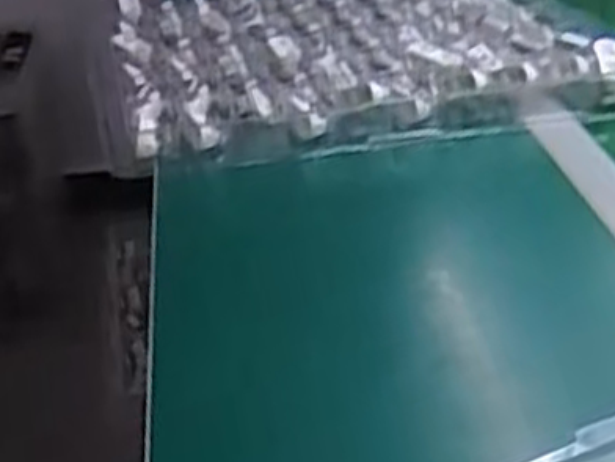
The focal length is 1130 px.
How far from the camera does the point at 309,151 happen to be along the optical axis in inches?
34.13

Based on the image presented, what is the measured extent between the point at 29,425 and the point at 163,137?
3.393 ft

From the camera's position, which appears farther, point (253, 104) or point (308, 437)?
point (308, 437)

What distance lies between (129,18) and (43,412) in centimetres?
86.1

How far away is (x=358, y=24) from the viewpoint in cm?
104.8

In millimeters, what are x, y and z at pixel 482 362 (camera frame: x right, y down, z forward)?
(154, 115, 1027)

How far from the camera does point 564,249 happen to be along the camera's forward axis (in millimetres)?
963

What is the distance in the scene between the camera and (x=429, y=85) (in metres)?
0.914

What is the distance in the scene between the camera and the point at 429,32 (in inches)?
40.92

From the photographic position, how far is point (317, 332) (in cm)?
100.3

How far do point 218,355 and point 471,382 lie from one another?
22.7 centimetres

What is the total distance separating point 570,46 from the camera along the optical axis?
966 millimetres

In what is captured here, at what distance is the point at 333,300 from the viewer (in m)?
0.985

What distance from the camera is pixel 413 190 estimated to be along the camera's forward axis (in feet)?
3.012

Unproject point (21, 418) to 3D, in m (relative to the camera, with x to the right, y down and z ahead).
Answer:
(-0.448, 0.293, 1.775)

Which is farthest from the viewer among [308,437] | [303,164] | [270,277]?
[308,437]

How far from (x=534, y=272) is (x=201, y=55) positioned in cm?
34.7

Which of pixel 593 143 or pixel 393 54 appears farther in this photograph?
pixel 393 54

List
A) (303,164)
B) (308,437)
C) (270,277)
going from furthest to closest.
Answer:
(308,437)
(270,277)
(303,164)

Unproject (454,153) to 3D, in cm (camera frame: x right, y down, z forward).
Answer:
(11.5, -6.2, 90.0)

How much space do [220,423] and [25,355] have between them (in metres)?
0.873

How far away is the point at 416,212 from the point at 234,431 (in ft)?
0.903

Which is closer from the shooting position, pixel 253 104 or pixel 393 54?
pixel 253 104
